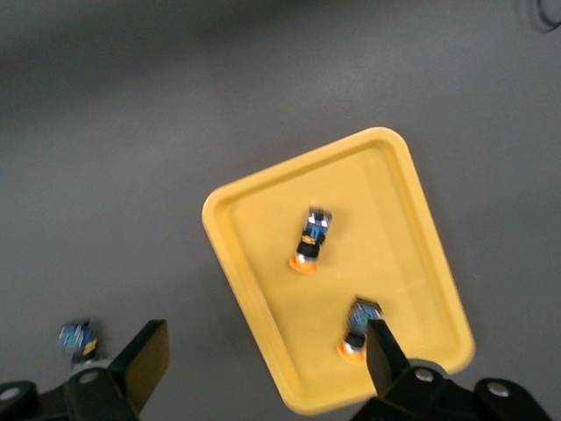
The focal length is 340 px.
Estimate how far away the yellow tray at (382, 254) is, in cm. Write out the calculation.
Physical size ≈ 26.5 cm
Opposite edges: (245, 315), (438, 239)
Size in pixels = √((438 - 245)² + (315 - 239)²) = 207 px
Distance from the camera = focal length × physical size / size in pixels = 340 × 26.5 / 207 = 43.5 cm
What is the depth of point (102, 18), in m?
0.426
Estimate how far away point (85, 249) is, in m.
0.486
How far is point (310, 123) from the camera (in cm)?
42.7
